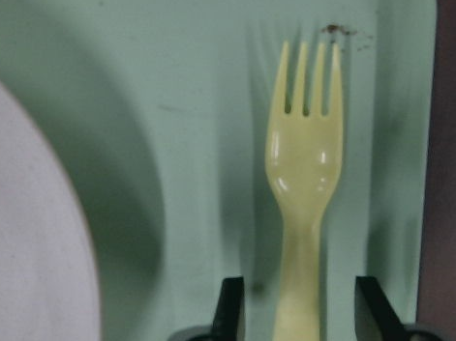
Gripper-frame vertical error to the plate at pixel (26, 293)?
up by 7 mm
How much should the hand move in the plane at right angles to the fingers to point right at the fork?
right by 1 mm, up by 62 mm
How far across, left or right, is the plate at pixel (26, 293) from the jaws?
left by 94 mm
